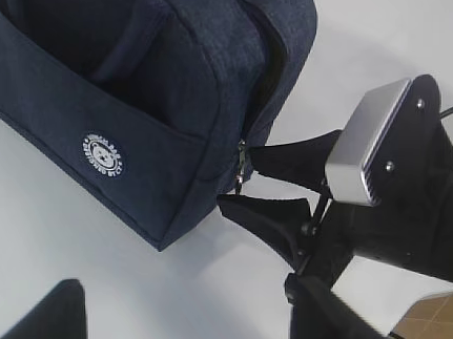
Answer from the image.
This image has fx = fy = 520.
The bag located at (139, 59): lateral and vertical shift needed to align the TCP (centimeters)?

2.6 cm to the left and 3.2 cm up, roughly.

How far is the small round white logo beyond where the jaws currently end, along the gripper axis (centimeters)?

24.0 cm in the pointing direction.

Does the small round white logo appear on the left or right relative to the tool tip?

Confirmed: left.

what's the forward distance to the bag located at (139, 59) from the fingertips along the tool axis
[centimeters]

Looks like 19.1 cm.

